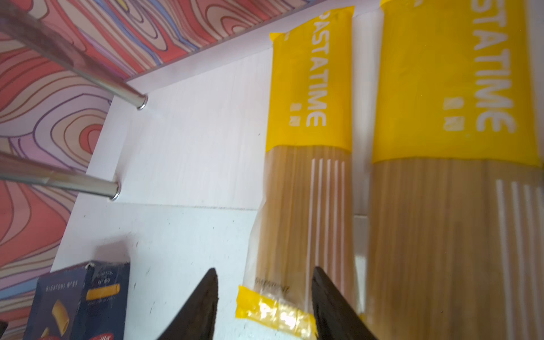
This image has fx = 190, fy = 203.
[INFO] the point at (149,261) minus the point at (439,109) depth (inches): 8.0
[INFO] the point at (149,261) to the point at (365,205) straight line (inches): 13.5
[INFO] camera-to-point at (365,205) distance (inches): 6.1
[INFO] the point at (444,279) camera distance (inches): 3.9
[INFO] Euclidean the point at (187,256)–the point at (177,127) (inches): 7.2
[INFO] distance camera to the point at (177,127) (inches): 11.4
[INFO] estimated depth of the point at (229,293) (inches): 9.7
